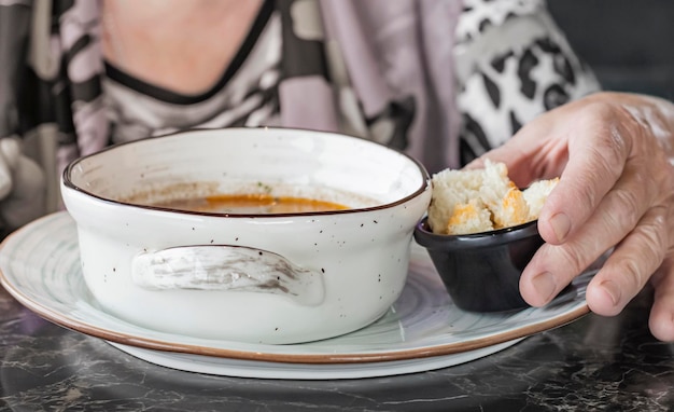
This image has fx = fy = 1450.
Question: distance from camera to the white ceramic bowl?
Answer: About 19.8 inches

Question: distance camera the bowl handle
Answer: About 19.7 inches

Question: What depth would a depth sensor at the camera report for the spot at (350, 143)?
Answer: About 24.7 inches

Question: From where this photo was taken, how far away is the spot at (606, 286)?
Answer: About 22.1 inches

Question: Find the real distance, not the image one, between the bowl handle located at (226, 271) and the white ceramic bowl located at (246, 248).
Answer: About 0.4 inches

